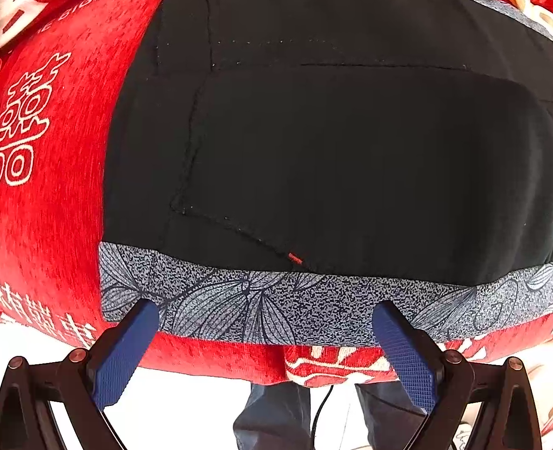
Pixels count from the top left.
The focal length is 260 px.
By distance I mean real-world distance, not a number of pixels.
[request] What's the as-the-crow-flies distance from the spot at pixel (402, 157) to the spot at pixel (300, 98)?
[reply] I get 89 millimeters.
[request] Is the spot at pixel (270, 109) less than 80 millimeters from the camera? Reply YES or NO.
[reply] NO.
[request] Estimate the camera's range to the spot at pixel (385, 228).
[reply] The spot at pixel (385, 228) sits about 176 millimeters away.
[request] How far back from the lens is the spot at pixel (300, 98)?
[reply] Looks like 179 millimeters.
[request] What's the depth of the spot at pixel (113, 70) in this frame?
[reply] 192 millimeters, roughly.
